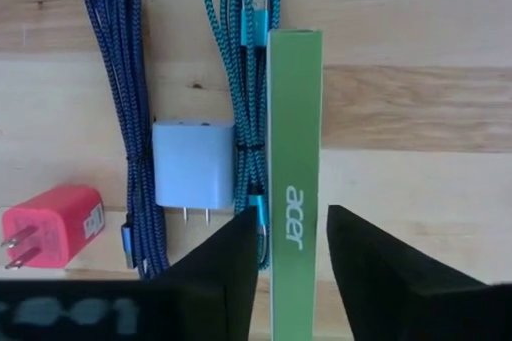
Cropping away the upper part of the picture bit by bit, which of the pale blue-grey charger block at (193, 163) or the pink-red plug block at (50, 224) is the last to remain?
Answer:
The pink-red plug block
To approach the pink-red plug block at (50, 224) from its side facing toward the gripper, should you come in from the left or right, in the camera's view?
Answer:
Right
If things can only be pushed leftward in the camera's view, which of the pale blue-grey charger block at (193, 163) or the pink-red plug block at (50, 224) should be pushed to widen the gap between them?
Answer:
The pink-red plug block
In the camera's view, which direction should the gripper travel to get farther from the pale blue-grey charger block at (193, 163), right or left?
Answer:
Right
